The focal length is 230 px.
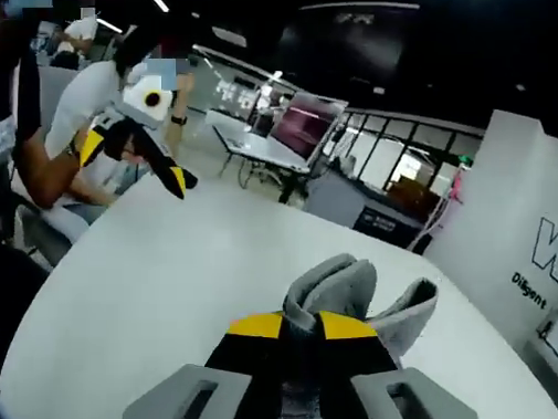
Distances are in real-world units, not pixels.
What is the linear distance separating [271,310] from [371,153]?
17.777 feet

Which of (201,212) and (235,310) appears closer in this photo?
(235,310)

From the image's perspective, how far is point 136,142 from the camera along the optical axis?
11.49 inches

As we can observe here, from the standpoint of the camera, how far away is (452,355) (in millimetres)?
327

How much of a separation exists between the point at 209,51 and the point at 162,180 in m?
6.332

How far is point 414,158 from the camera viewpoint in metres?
3.832

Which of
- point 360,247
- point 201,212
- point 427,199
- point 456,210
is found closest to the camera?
point 201,212

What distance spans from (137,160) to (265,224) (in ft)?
1.075

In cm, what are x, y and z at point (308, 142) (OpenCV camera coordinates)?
(9.5, -21.8, 72.8)

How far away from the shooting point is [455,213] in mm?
2212

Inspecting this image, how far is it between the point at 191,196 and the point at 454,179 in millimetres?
2790

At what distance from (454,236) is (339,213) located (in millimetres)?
1454

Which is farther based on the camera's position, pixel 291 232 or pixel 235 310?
pixel 291 232

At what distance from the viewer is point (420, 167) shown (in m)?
3.681

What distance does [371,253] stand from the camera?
2.313 ft

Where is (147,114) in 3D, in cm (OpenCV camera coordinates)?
(-19.2, -13.5, 27.8)

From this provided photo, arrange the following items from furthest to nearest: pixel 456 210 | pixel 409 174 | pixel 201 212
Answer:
pixel 409 174 > pixel 456 210 > pixel 201 212

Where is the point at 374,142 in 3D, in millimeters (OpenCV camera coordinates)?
(2238, -1602, 5048)

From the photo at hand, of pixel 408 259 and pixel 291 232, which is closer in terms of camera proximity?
pixel 291 232

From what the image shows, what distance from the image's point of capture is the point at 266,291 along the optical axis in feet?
1.102

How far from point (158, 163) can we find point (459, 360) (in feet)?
2.262

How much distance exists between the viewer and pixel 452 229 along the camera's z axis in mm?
2210

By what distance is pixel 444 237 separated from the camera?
2.282 meters
